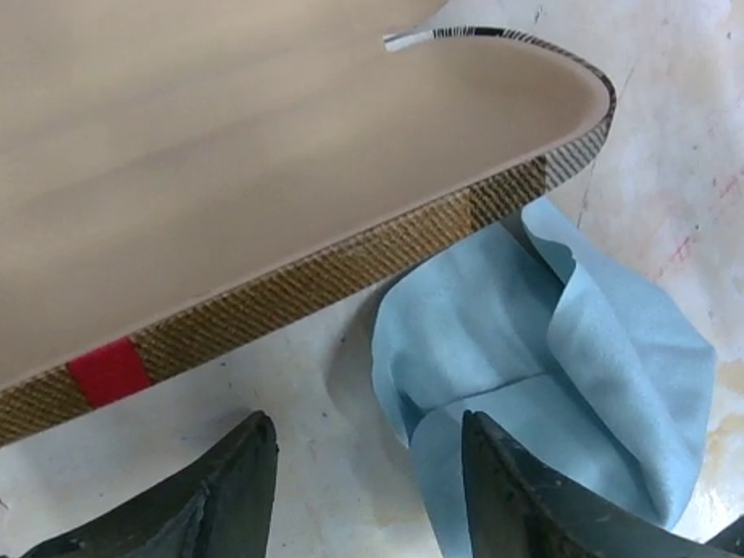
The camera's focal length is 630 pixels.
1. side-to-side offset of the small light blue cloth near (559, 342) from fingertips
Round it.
4 cm to the right
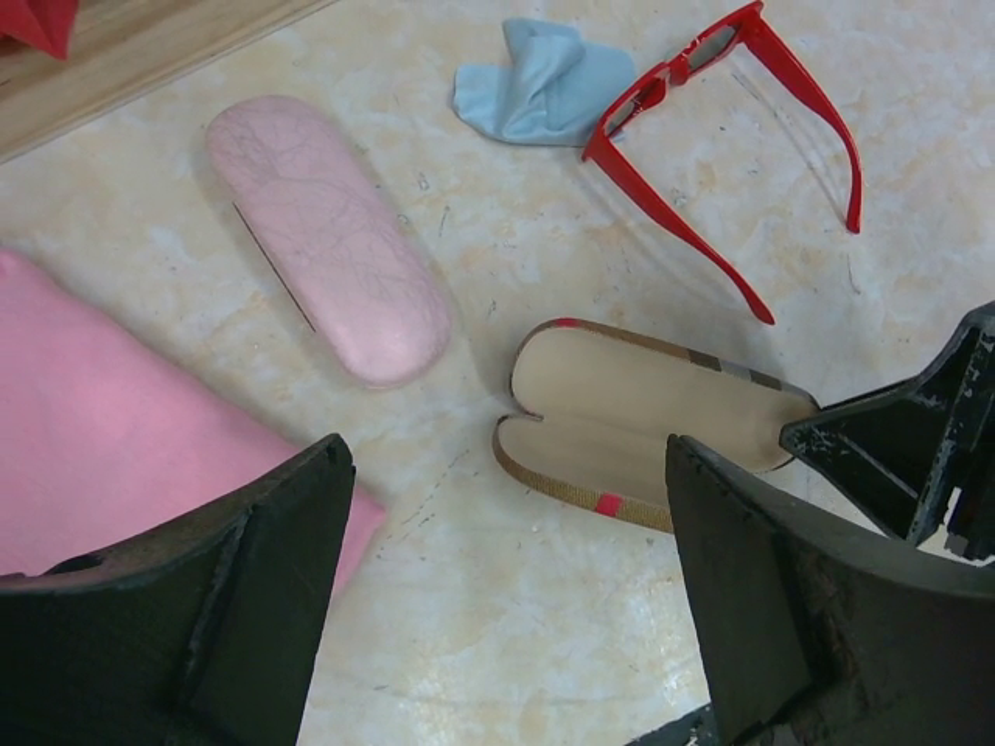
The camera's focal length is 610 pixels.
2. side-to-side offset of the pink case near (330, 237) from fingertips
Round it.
8 cm to the left
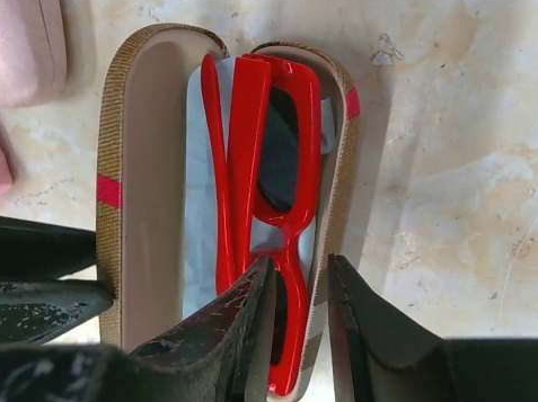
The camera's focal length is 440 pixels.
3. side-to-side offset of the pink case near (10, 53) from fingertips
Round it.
14 cm to the left
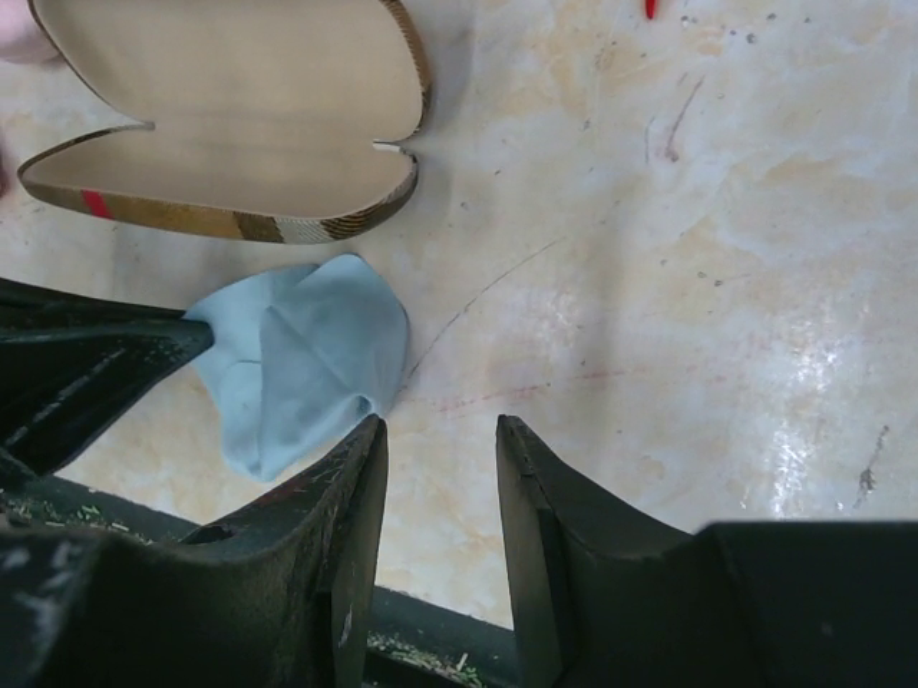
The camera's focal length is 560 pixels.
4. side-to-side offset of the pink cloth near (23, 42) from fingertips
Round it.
19 cm to the left
